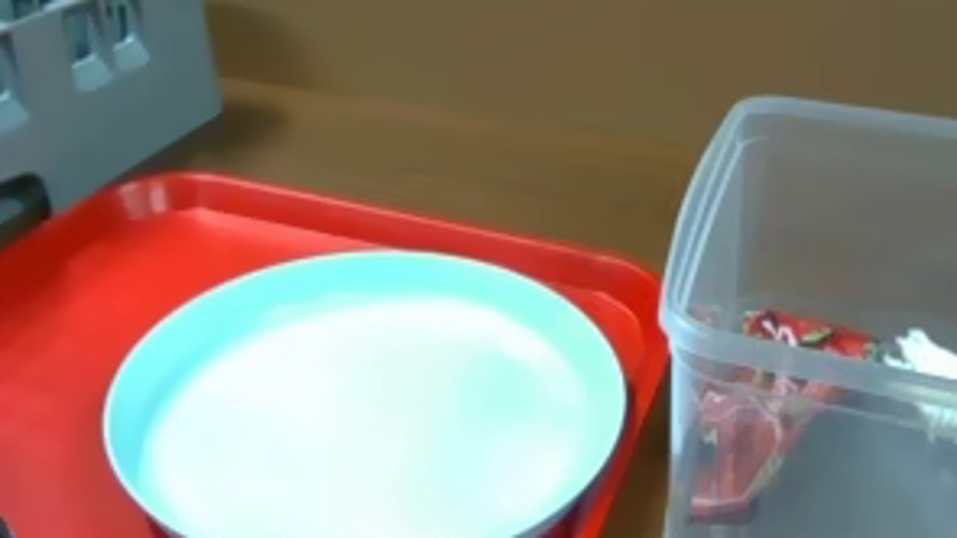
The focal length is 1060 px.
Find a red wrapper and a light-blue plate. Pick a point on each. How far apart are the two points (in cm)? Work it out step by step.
Red wrapper: pixel (747, 406), depth ≈ 28.2 cm
Light-blue plate: pixel (364, 406), depth ≈ 39.8 cm
Offset across the image ≈ 12.3 cm
Depth offset = 39.8 - 28.2 = 11.6 cm
Straight-line distance = √(offset across the image² + depth offset²) = √(12.3² + 11.6²) = 16.9 cm
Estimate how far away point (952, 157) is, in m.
0.401
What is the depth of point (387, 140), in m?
0.629
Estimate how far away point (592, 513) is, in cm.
33.9
